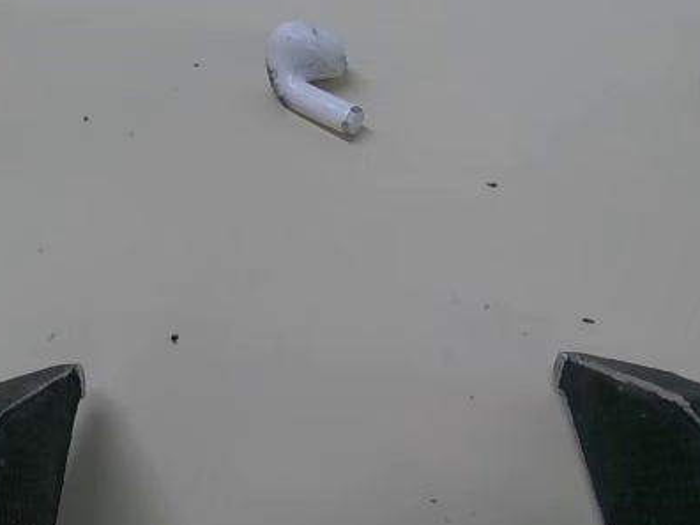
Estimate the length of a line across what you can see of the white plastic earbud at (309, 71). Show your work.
True span ≈ 2.0 cm
Edge pixels: (295, 22), (324, 124)
Span in pixels = √((324 − 295)² + (124 − 22)²) = 106 px
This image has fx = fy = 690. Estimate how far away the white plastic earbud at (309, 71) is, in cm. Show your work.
Distance from the camera = focal length × true span / span in pixels = 690 × 2.0 / 106 = 13.0 cm
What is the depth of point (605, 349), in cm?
10.9
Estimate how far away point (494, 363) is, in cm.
10.8
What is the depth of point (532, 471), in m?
0.099
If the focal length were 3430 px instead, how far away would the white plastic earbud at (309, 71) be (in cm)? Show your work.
Distance from the camera = focal length × true span / span in pixels = 3430 × 2.0 / 106 = 64.7 cm
